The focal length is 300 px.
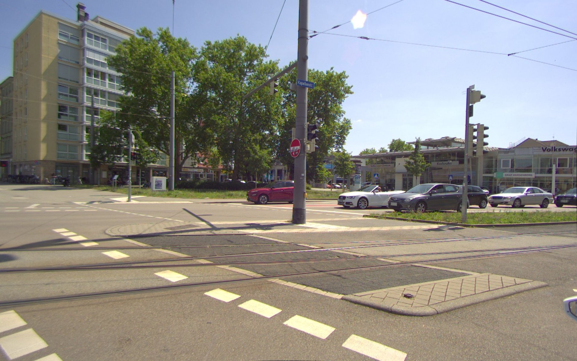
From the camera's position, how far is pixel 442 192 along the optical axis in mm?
14798

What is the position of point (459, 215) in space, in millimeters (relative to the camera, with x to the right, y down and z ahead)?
(6108, 1136, 10685)

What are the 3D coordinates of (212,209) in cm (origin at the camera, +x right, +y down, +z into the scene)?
(-347, 116, 1317)

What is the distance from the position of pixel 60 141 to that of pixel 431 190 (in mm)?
49017

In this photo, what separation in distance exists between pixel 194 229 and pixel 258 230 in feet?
5.50

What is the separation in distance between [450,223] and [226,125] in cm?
2911

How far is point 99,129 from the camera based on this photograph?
39.5 meters

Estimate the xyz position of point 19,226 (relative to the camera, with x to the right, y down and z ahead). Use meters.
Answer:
(-6.99, 1.09, 7.62)

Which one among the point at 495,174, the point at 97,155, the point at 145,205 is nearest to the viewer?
the point at 145,205

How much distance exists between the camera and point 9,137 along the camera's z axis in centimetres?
5051

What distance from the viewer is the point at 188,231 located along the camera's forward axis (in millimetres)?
7533

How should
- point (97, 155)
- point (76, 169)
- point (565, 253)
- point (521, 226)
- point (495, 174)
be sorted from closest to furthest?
point (565, 253) → point (521, 226) → point (97, 155) → point (76, 169) → point (495, 174)

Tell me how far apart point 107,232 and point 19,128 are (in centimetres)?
5444

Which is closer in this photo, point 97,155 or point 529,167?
point 97,155

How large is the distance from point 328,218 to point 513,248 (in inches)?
213

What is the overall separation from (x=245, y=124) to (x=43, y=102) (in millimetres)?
29078

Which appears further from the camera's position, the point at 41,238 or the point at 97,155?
the point at 97,155

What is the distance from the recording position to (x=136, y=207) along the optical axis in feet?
44.0

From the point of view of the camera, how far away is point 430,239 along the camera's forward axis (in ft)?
25.3

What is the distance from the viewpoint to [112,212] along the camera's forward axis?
11232 mm

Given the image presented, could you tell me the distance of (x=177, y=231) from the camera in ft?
24.5

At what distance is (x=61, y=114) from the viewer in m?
42.4

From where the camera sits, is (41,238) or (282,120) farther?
(282,120)
